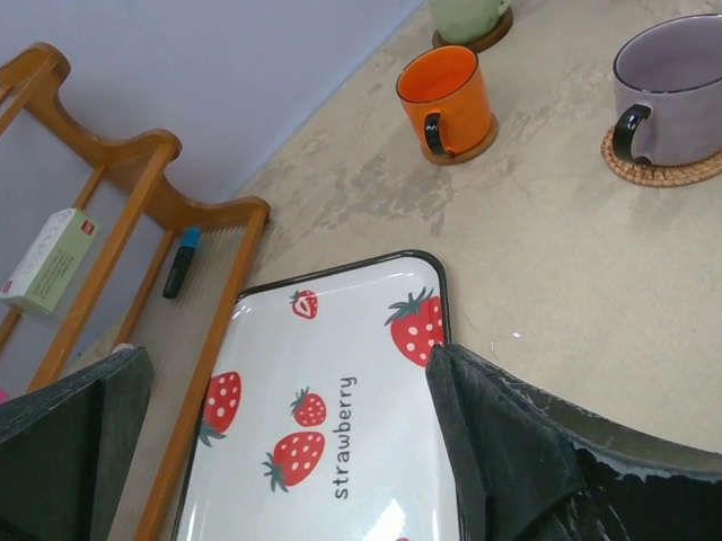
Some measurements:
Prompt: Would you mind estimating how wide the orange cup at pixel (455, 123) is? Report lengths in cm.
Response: About 7.9 cm.

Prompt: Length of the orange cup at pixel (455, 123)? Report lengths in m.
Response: It's 0.116 m long.

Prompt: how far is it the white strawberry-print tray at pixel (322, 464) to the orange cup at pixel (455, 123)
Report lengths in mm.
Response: Close to 361 mm.

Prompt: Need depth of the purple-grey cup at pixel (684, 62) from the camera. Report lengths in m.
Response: Its depth is about 0.406 m.

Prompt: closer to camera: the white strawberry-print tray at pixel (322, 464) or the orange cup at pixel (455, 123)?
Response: Pretty sure it's the white strawberry-print tray.

